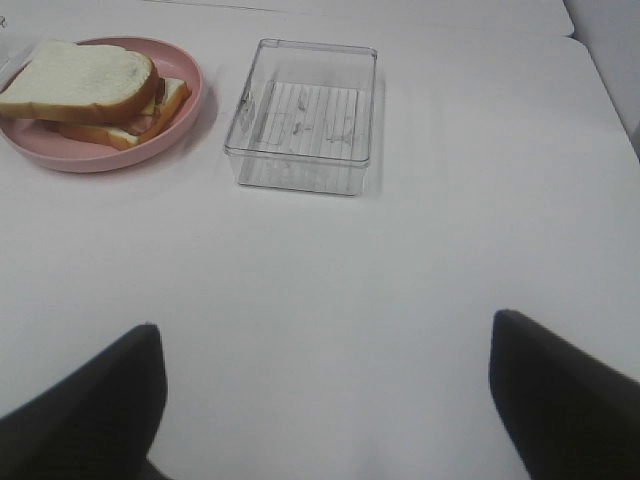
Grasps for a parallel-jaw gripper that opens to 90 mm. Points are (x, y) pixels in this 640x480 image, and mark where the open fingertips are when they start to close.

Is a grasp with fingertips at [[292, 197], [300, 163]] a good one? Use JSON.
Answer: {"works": true}

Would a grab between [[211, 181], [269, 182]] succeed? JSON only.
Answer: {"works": false, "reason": "finger_hits_object"}

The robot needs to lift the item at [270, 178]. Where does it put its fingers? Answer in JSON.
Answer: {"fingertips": [[223, 108], [275, 97]]}

